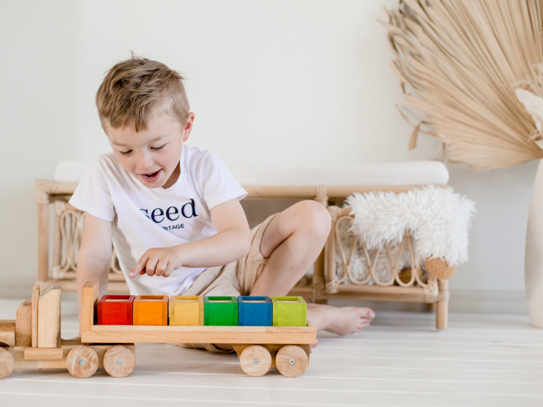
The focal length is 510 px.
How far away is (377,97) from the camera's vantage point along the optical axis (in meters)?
1.57

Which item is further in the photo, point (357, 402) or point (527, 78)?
point (527, 78)

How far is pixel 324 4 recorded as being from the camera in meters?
1.59

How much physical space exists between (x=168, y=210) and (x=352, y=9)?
97 centimetres

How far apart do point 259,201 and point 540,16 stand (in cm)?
94

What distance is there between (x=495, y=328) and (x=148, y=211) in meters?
0.89

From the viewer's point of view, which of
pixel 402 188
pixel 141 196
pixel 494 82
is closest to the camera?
pixel 141 196

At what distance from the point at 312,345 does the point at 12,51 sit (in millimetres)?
1365

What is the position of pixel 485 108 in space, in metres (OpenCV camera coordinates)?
(0.60, -0.27, 1.45)

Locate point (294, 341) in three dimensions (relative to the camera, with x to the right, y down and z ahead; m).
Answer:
(0.03, 0.20, 0.75)

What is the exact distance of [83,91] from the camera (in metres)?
1.62

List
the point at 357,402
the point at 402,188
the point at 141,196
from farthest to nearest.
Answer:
the point at 402,188 > the point at 141,196 > the point at 357,402

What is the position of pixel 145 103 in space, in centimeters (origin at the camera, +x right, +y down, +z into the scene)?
(-21, -17, 83)

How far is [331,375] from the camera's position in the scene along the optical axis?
0.78 m

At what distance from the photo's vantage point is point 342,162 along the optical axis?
5.19 ft

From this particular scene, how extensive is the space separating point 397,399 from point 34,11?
1.60 m

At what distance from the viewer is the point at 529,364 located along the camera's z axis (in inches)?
35.1

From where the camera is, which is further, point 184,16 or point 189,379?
point 184,16

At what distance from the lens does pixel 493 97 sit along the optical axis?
144 centimetres

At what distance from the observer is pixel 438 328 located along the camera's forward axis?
123cm

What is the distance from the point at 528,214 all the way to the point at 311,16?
856mm

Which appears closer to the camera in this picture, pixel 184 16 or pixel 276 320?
pixel 276 320

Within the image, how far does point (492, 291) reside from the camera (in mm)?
1543
